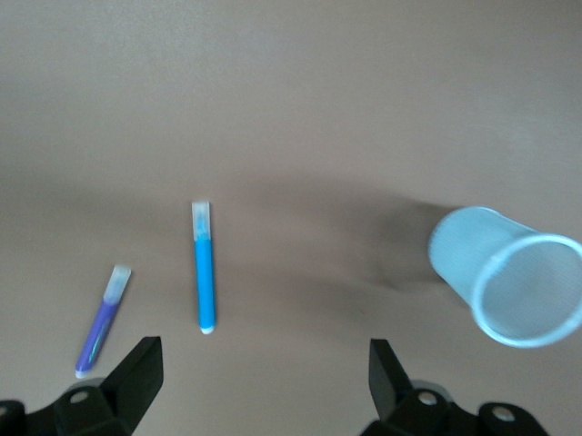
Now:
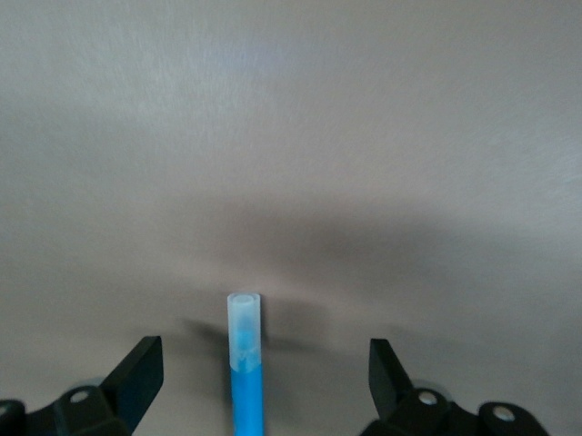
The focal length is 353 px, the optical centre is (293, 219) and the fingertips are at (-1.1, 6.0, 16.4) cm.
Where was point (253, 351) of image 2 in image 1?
[206, 231]
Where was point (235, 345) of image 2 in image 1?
[196, 227]
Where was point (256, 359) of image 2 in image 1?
[207, 235]
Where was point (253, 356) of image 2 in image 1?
[205, 234]
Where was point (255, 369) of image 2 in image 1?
[206, 241]
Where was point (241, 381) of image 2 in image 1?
[199, 246]
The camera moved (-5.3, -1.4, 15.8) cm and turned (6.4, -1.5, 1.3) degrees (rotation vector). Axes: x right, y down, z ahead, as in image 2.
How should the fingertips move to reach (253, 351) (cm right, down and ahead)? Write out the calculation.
Match in image 1: (206, 231)
Lens distortion: small
Without the rotation = (206, 231) rotated by (-6.4, 1.5, -1.3) degrees = (216, 272)
Parallax in y = 272 - 351 = -79 px
Pixels from centre = 272 - 219 = 53 px
Depth = (focal length * move down - pixels from centre * move ahead) / parallax = (353 * (-1.4) - 53 * 15.8) / (-79) = (-494.2 - 837.4) / (-79) = -1331.6 / (-79) = 16.9 cm
Right of the camera = (x - centre x) * depth / focal length = (253 - 293) * 16.9 / 353 = -1.9 cm
Down from the camera = (y - centre y) * depth / focal length = (351 - 219) * 16.9 / 353 = 6.3 cm
From the fingertips = (right, down, depth) - fingertips = (-1.9, 6.3, 16.9) - (-1.1, 6.0, 16.4) = (-0.8, 0.3, 0.5) cm
Between the fingers? yes
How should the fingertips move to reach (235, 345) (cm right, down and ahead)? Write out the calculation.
Match in image 1: (196, 227)
Lens distortion: small
Without the rotation = (196, 227) rotated by (-6.4, 1.5, -1.3) degrees = (206, 269)
Parallax in y = 269 - 345 = -76 px
Pixels from centre = 269 - 219 = 50 px
Depth = (focal length * move down - pixels from centre * move ahead) / parallax = (353 * (-1.4) - 50 * 15.8) / (-76) = (-494.2 - 790) / (-76) = -1284.2 / (-76) = 16.9 cm
Right of the camera = (x - centre x) * depth / focal length = (235 - 293) * 16.9 / 353 = -2.8 cm
Down from the camera = (y - centre y) * depth / focal length = (345 - 219) * 16.9 / 353 = 6.0 cm
From the fingertips = (right, down, depth) - fingertips = (-2.8, 6.0, 16.9) - (-1.1, 6.0, 16.4) = (-1.7, 0.0, 0.5) cm
Between the fingers? yes
